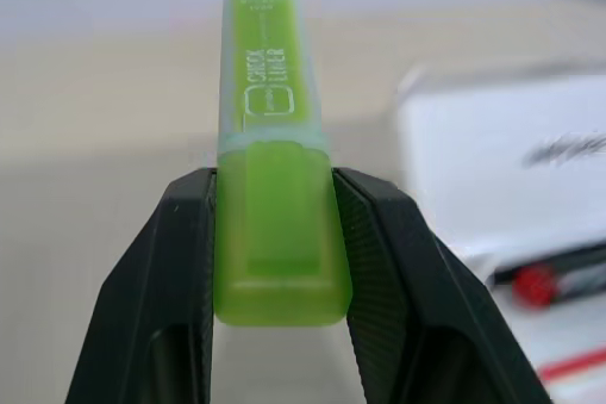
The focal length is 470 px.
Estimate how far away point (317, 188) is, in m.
0.093
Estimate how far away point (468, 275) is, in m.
0.065
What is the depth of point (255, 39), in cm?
13.3
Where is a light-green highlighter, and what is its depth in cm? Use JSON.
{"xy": [274, 212], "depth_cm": 8.9}
